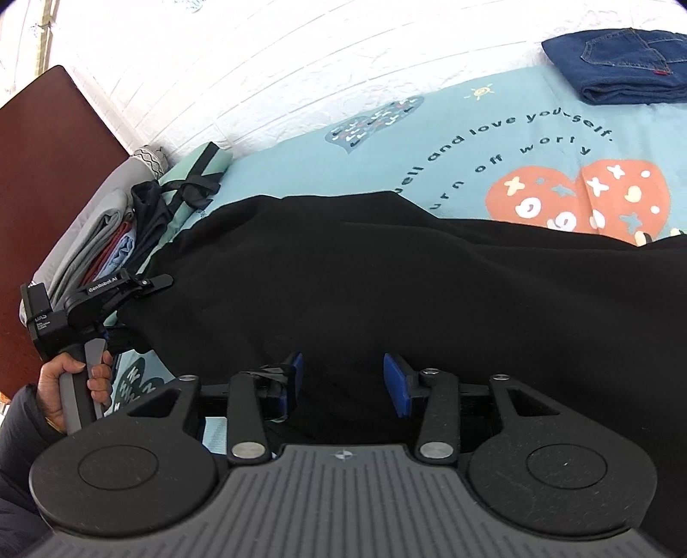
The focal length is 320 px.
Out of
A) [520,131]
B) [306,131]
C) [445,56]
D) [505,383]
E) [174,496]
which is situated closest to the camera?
[174,496]

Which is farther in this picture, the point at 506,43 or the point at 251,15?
the point at 251,15

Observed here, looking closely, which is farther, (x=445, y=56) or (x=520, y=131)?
(x=445, y=56)

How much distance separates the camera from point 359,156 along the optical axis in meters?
0.436

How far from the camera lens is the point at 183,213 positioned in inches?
22.37

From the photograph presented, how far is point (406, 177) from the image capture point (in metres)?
0.334

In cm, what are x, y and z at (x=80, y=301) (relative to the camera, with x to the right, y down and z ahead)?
(-24.4, 1.6, 22.6)

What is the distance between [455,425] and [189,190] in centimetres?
66.4

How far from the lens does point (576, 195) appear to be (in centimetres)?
19.4

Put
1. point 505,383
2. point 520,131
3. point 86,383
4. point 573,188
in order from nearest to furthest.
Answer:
point 505,383 < point 573,188 < point 86,383 < point 520,131

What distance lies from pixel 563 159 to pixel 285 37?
1.524 ft

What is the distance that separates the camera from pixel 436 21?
0.325 metres

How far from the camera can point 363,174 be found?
39.3 centimetres

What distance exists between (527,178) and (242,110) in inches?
22.47

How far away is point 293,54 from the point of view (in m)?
0.444

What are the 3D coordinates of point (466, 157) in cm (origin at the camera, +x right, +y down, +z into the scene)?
(13.3, -13.4, 30.2)

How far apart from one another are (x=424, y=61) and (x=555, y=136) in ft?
0.826

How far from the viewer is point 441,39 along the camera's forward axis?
0.348 meters

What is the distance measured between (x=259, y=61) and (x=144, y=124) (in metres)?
0.450

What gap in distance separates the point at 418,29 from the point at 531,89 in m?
0.183

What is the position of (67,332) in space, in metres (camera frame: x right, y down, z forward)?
(-0.272, 0.049, 0.228)

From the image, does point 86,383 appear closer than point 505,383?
No

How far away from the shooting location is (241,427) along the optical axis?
0.212 feet
